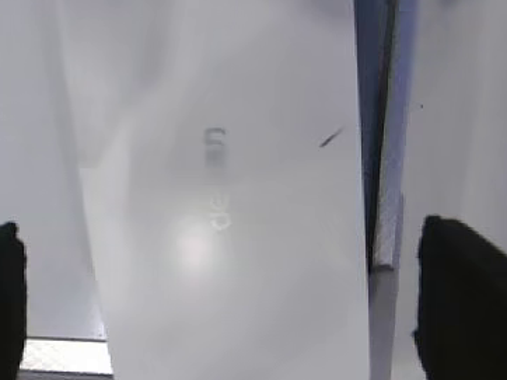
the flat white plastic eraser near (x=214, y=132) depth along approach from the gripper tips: 4.0 cm
